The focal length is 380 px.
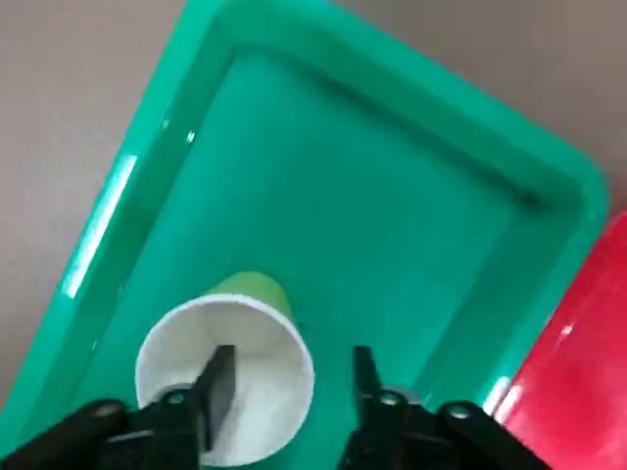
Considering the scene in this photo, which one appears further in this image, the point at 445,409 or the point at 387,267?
the point at 387,267

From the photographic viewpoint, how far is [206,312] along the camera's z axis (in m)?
0.21

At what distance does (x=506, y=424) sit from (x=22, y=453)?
0.28 metres

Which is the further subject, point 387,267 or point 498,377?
point 387,267

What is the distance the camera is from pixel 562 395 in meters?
0.26

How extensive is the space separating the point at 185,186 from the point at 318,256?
0.10 metres

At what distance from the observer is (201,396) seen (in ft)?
0.37

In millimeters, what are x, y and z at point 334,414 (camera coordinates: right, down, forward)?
(14, 123, 266)

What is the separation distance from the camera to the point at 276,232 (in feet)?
0.80

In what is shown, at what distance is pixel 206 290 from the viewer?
0.805 feet

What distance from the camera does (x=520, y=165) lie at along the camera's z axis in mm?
222

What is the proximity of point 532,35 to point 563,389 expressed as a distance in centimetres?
23.7

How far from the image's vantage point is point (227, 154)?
0.24 metres

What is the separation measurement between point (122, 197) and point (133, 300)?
0.07 meters

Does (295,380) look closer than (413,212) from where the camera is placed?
Yes

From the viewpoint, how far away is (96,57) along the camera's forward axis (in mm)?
225

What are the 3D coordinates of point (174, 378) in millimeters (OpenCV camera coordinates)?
(-63, 62, 169)

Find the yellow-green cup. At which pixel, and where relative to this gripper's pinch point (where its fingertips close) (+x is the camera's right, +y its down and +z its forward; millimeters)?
(261, 338), offset (-22, 4, 56)
